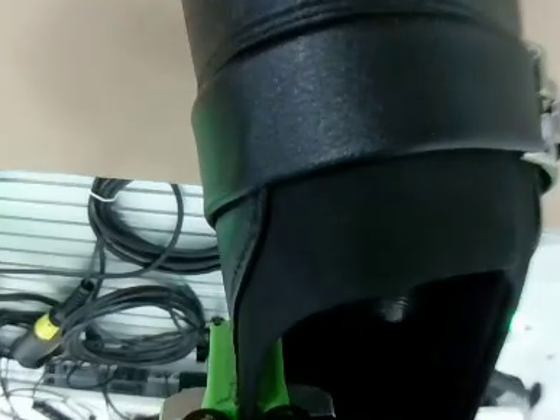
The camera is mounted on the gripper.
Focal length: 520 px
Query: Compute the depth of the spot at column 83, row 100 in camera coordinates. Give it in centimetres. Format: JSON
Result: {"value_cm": 26.7}
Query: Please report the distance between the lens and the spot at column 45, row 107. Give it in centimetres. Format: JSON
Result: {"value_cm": 26.8}
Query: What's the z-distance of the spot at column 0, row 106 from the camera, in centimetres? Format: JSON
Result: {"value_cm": 26.6}
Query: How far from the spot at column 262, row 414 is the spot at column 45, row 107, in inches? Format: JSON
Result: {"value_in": 9.0}
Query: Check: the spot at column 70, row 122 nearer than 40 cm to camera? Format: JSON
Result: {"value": true}
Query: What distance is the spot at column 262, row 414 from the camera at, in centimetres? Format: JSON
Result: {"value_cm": 10.7}
